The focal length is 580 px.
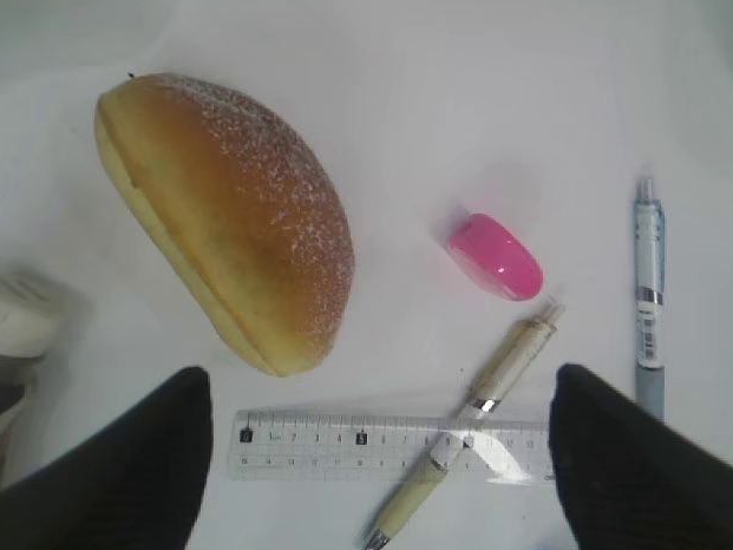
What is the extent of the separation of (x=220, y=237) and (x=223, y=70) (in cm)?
8.3

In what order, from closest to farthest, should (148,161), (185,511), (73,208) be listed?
(185,511), (148,161), (73,208)

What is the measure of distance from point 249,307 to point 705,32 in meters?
0.256

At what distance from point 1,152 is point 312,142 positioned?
0.112m

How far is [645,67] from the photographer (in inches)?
10.76

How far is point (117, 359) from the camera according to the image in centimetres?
23.0

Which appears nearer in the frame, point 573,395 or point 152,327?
point 573,395

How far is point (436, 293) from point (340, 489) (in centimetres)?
9.8

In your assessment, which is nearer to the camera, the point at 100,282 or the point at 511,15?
the point at 100,282

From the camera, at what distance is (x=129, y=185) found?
175 millimetres

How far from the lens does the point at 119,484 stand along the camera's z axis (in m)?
0.082

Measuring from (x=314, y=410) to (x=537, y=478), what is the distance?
0.122m

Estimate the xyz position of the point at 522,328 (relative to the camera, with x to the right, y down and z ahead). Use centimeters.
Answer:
(7.4, 2.5, 27.5)

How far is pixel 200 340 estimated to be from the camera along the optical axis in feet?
0.778

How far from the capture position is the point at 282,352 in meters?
0.198

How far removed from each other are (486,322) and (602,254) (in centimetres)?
6.8

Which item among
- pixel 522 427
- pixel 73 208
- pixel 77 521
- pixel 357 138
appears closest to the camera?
pixel 77 521

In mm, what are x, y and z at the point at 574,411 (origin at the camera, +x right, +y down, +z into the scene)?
(38, 25, 108)

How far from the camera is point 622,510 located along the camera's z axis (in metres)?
0.092

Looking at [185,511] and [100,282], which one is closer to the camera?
[185,511]

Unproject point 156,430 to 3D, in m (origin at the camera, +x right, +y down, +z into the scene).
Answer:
(-0.033, 0.024, 0.093)

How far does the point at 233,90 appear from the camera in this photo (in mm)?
218

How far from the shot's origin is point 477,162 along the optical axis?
0.258 m
